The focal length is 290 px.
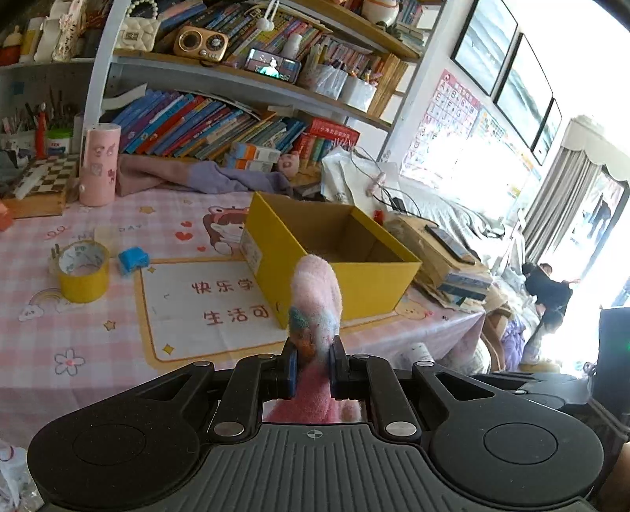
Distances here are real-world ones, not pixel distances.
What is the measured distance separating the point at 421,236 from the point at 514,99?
6.059 feet

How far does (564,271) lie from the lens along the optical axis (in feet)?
9.024

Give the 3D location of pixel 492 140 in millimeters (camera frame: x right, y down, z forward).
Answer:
(1249, -935, 1673)

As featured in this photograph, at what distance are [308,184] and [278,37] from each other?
458 mm

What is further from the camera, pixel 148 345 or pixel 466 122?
pixel 466 122

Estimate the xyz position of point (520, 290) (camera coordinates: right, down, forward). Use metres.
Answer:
(1.649, 0.143, 1.979)

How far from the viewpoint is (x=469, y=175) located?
1.772 meters

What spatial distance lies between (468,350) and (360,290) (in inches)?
21.90

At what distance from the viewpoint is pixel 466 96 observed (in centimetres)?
132.2

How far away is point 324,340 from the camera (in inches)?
4.69

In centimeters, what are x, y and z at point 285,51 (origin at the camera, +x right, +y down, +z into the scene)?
(-8.7, -60.8, 64.1)

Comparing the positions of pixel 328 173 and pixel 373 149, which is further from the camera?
pixel 373 149

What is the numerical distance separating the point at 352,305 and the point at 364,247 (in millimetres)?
177

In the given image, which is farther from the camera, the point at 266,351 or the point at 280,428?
the point at 266,351

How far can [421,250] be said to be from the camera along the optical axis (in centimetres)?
67.7

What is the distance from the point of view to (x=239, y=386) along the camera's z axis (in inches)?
3.03

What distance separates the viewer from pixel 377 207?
79.6 cm

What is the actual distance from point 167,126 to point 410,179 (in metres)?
1.264

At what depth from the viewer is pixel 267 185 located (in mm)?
805

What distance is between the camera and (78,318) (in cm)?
26.7

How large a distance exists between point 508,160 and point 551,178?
1391mm

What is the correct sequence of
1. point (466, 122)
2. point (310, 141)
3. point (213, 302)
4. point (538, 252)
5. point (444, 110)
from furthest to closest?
point (538, 252), point (466, 122), point (444, 110), point (310, 141), point (213, 302)

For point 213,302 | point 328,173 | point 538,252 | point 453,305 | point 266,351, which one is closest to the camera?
point 266,351
